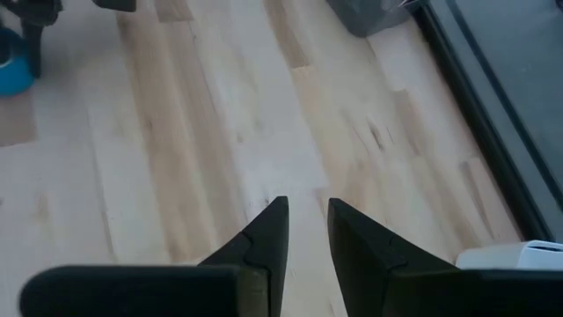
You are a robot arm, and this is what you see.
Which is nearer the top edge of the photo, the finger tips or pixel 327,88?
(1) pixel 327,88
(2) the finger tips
1

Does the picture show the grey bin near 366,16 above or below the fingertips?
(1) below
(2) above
2

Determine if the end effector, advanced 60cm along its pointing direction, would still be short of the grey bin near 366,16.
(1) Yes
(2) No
2

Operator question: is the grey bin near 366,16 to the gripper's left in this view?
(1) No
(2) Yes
1

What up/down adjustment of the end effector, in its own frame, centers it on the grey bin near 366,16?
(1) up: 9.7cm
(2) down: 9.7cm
1

